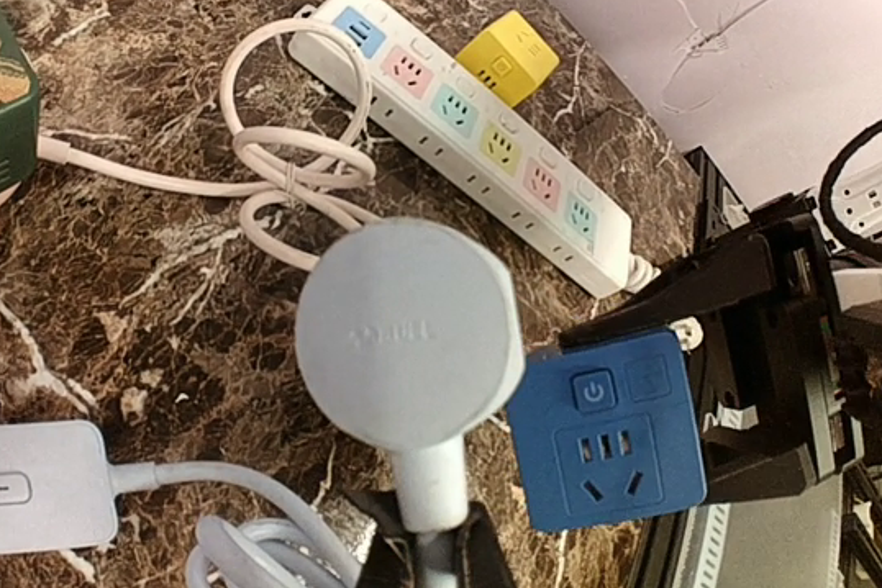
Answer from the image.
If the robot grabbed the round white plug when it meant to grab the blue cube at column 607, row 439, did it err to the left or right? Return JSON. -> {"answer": "left"}
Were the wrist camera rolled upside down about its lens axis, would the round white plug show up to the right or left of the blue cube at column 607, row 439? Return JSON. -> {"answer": "right"}
